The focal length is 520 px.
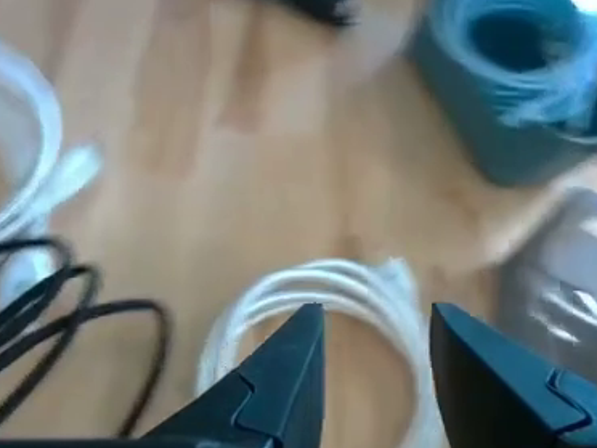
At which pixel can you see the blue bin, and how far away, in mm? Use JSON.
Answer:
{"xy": [483, 124], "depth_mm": 411}

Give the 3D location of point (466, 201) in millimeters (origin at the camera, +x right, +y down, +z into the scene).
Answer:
(133, -18, 408)

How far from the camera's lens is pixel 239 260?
308 mm

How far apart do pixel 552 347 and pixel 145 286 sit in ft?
0.912

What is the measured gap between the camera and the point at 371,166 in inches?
15.32

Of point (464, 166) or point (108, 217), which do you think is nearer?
point (108, 217)

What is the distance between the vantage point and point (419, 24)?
1.499ft

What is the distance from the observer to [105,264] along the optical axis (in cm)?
27.8

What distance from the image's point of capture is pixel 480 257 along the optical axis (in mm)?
381

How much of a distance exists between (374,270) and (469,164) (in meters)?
0.170

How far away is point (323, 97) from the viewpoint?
41.0cm

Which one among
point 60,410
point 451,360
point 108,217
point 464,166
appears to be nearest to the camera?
point 451,360

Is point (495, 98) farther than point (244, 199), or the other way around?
point (495, 98)

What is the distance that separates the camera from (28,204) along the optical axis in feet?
0.911

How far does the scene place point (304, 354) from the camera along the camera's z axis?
0.266ft

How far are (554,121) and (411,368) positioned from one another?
0.791 feet

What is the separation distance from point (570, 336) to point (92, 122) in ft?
1.166

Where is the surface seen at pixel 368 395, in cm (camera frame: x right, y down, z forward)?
(4.0, 9.7, 29.0)
